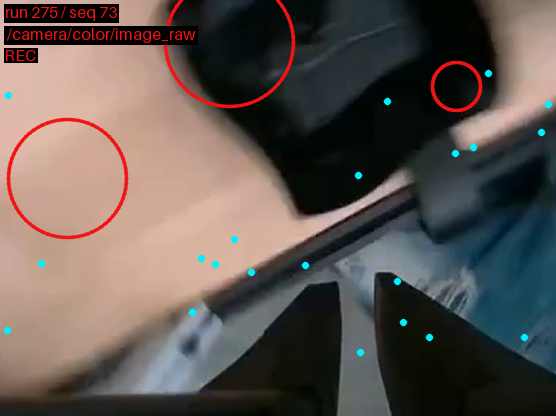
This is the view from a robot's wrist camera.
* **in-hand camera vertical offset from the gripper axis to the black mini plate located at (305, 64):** 1.8 inches up
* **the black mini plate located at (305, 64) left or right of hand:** left
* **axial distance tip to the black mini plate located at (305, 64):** 2.6 inches
